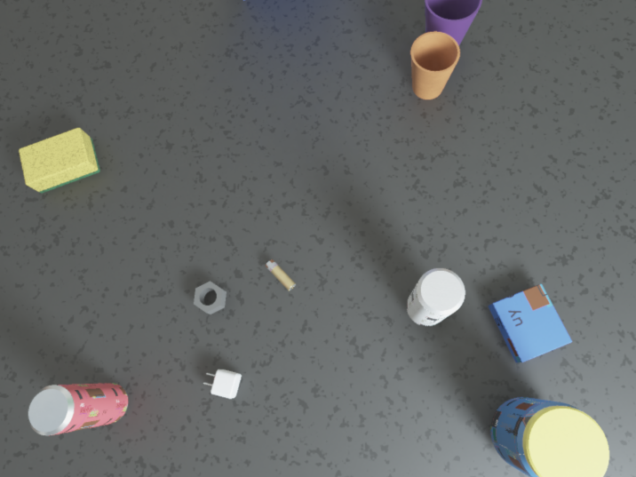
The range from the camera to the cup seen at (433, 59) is 71.8 cm.
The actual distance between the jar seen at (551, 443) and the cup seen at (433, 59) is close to 54.4 cm.
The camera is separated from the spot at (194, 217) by 71.6 cm.
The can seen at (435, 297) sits 51.9 cm from the camera.
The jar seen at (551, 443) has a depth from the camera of 46.9 cm.
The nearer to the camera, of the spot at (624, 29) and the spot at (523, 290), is the spot at (523, 290).
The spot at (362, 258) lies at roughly 67.6 cm from the camera.
